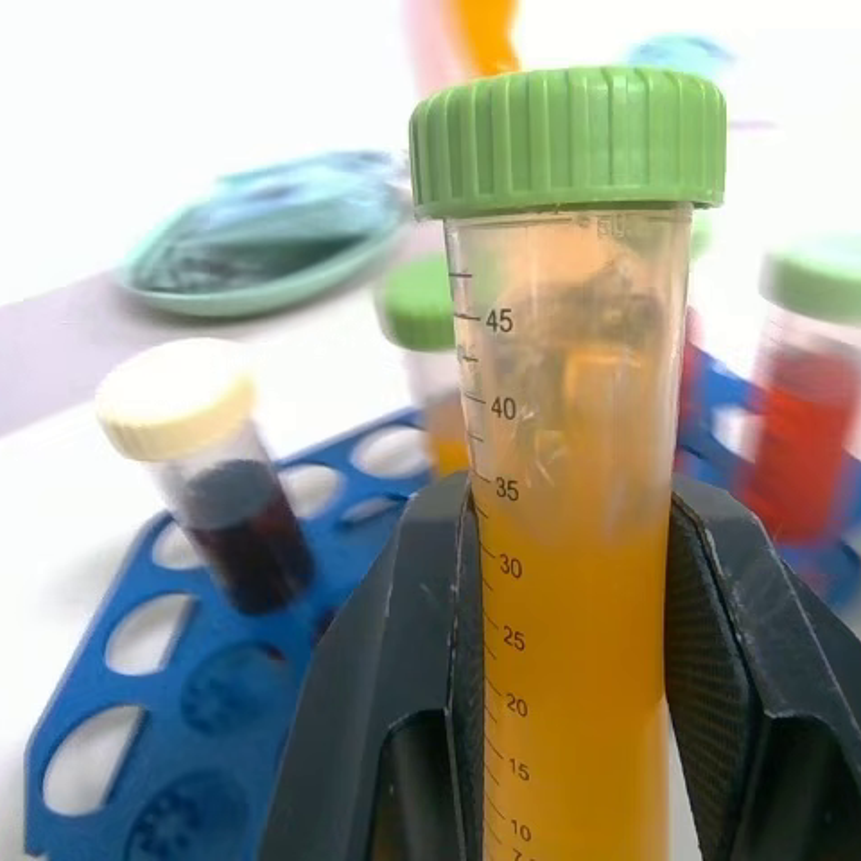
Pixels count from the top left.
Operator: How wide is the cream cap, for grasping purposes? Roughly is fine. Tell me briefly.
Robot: The cream cap: about 3 centimeters.
